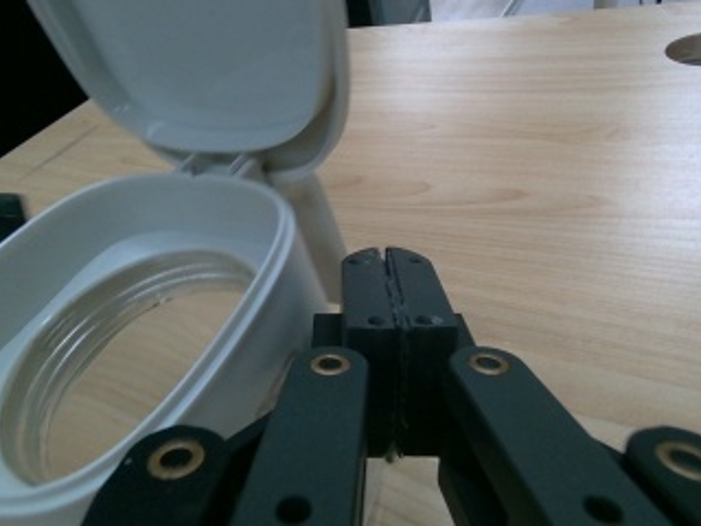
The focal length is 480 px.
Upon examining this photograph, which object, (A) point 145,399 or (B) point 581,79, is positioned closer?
(A) point 145,399

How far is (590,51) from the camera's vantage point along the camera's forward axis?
33.3 cm

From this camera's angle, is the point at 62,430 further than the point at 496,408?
Yes

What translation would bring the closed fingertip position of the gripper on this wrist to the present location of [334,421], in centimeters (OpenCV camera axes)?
(-0.9, 1.4, -5.2)

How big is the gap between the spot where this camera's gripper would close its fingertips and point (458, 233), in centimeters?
12.6

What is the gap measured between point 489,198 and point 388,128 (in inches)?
4.08

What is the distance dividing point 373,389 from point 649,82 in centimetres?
30.2

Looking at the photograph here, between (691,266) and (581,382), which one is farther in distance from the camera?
(691,266)

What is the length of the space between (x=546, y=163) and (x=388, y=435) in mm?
212

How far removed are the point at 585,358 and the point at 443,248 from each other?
0.259 feet

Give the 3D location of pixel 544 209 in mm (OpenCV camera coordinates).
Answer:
(92, -26, 228)

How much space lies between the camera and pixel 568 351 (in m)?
0.172

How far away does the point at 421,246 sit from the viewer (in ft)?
0.748

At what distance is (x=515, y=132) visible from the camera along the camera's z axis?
11.07 inches

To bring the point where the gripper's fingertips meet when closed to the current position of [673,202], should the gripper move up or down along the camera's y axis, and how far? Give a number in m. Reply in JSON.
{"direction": "up", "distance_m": 0.033}

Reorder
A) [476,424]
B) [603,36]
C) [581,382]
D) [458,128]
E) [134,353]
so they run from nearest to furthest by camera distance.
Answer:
[476,424], [581,382], [134,353], [458,128], [603,36]

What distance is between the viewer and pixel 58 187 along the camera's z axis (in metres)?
0.366

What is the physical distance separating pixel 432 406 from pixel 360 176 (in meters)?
0.215

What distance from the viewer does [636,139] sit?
0.251 meters

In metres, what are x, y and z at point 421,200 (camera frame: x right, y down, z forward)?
(0.038, -0.033, 0.254)

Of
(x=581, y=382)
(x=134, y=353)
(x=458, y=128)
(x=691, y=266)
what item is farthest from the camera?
(x=458, y=128)

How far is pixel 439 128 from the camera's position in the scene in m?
0.303

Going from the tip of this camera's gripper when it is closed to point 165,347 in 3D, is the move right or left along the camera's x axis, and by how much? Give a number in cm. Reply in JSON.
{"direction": "left", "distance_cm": 9.2}

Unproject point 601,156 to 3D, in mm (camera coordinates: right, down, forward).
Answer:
(130, -55, 247)

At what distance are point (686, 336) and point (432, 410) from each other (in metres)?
0.134

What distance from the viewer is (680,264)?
0.189 m

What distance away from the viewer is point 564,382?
0.537ft
